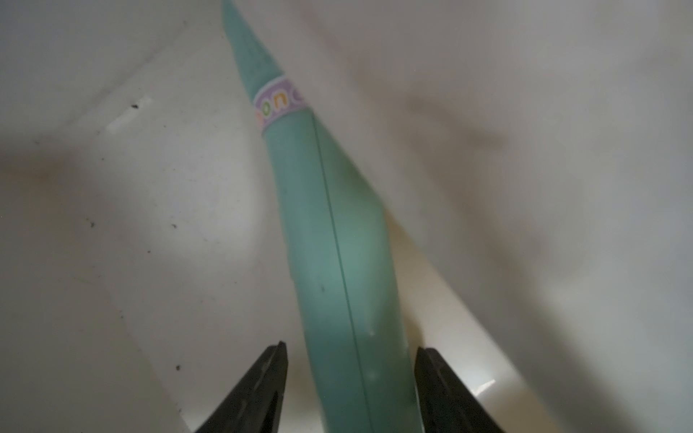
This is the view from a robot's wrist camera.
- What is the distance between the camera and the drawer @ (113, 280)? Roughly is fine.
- 108 mm.
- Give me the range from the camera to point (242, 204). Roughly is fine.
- 108 mm.
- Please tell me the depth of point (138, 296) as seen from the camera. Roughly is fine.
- 108 mm.
